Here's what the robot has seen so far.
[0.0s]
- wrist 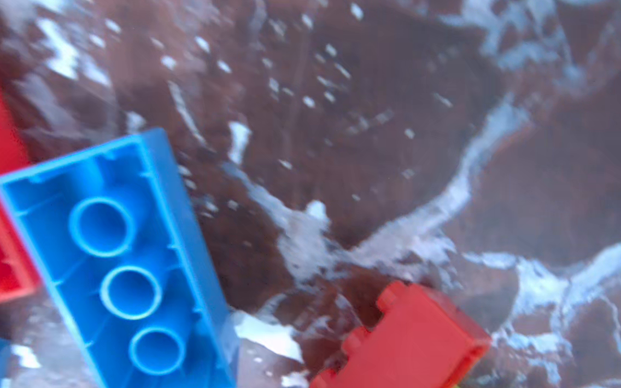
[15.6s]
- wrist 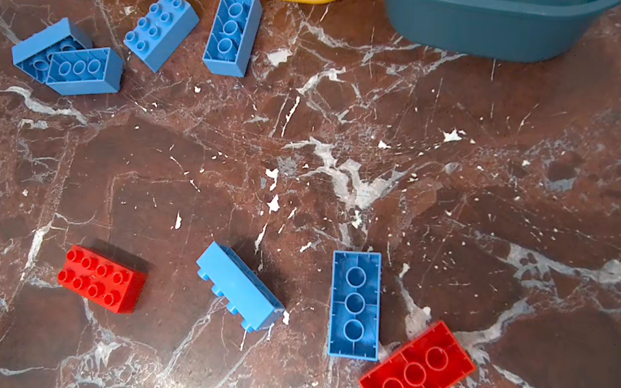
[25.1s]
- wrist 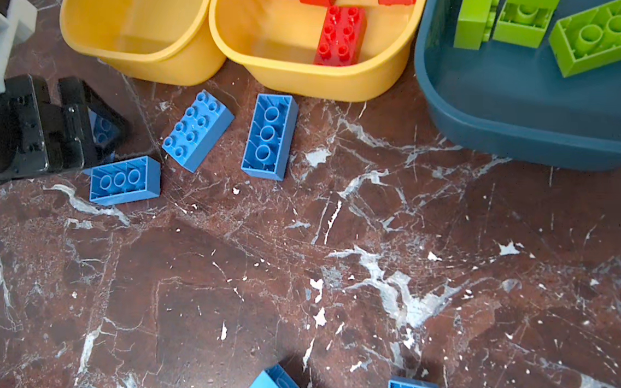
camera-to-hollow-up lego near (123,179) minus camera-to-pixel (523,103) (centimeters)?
About 6.1 centimetres further away.

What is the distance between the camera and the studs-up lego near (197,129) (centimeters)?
33.2 centimetres.

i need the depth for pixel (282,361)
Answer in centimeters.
Looks like 28.1 centimetres.

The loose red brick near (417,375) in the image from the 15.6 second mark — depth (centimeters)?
Maybe 22.7 centimetres.

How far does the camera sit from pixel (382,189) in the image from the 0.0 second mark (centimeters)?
Close to 11.0 centimetres.

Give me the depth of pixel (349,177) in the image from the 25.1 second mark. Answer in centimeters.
Roughly 30.5 centimetres.

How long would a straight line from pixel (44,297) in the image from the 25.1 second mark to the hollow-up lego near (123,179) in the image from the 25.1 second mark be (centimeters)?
Looks like 14.4 centimetres.

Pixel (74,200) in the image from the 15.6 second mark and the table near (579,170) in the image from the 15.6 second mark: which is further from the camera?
Pixel (74,200) in the image from the 15.6 second mark is the farther one.

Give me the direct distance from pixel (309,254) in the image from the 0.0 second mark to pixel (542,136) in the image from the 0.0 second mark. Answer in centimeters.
They're about 7.6 centimetres apart.

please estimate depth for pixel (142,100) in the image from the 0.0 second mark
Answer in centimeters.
Looks like 9.6 centimetres.

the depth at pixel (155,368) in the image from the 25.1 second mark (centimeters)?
The depth is 30.6 centimetres.

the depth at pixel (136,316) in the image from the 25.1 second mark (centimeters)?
Somewhere near 32.4 centimetres.

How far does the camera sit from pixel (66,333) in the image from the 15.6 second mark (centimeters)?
I'd estimate 29.5 centimetres.

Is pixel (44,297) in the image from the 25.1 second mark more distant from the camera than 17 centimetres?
yes

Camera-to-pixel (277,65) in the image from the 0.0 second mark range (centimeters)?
The camera is 9.9 centimetres from pixel (277,65) in the image from the 0.0 second mark.

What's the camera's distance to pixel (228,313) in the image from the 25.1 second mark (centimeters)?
Estimated at 30.2 centimetres.

